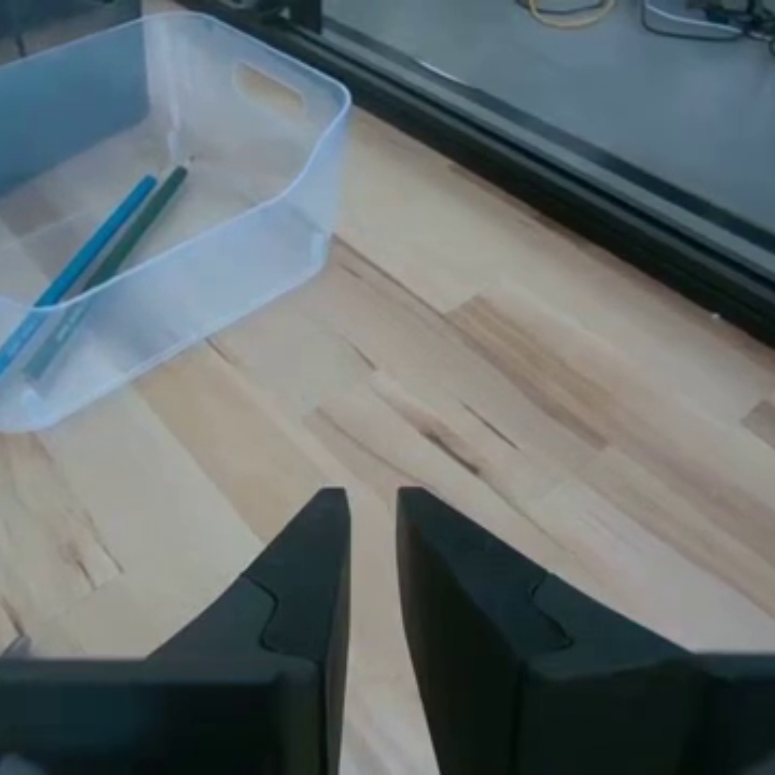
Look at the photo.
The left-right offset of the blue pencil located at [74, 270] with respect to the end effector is 12.0 cm left.
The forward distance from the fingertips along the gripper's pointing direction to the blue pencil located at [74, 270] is 23.4 cm.
